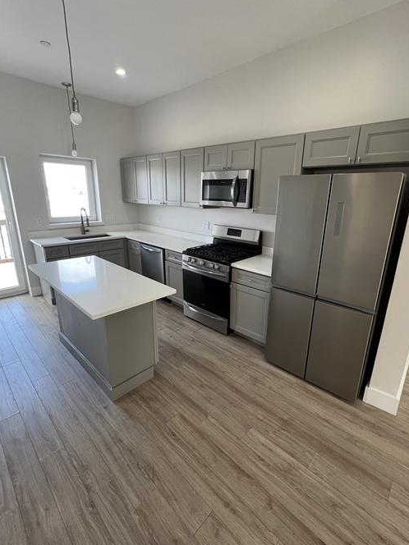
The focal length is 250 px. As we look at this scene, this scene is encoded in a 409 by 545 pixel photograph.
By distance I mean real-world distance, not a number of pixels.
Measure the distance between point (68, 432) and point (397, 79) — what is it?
12.6ft

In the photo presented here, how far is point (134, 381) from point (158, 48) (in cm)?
343

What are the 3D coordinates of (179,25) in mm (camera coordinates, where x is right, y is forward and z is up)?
(-230, 2347, 2324)

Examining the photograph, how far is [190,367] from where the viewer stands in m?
2.59

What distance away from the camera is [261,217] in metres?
3.17

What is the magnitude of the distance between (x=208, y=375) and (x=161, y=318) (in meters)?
1.32

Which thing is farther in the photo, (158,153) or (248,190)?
(158,153)

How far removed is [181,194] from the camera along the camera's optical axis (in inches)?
148

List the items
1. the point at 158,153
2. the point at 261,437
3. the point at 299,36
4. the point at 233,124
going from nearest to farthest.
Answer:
1. the point at 261,437
2. the point at 299,36
3. the point at 233,124
4. the point at 158,153

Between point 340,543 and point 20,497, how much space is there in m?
1.75

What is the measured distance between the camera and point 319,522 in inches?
54.3

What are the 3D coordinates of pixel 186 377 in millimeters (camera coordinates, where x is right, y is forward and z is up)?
(-169, 2453, -990)

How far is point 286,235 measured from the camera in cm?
223

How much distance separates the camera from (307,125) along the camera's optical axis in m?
2.63

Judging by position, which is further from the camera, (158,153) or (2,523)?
(158,153)

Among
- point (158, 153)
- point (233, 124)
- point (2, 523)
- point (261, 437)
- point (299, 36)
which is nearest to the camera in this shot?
point (2, 523)

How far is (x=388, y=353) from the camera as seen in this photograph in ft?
6.48

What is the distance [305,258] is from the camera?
215 cm

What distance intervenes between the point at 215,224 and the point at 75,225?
257cm

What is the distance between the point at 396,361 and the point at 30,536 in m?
2.53

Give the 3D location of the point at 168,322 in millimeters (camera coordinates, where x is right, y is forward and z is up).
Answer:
(-470, 3460, -671)

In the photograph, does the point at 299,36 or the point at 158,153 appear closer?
the point at 299,36

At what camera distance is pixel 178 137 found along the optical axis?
4.08m
